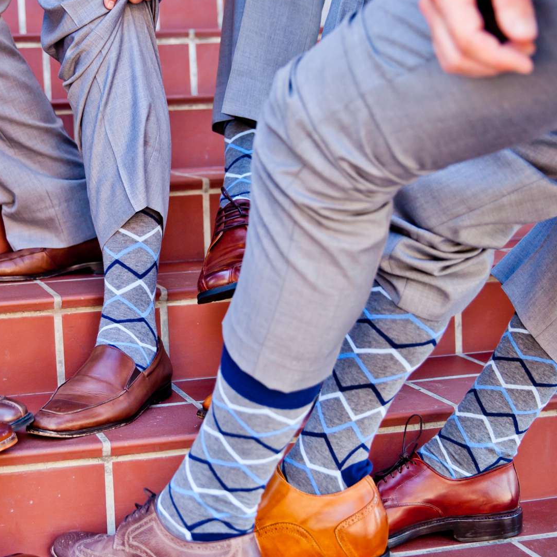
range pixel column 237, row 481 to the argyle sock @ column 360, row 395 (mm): 188
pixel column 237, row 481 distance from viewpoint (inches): 46.5
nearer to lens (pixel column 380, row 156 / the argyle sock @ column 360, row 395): pixel column 380, row 156
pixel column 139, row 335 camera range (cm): 153.3
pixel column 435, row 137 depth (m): 0.925
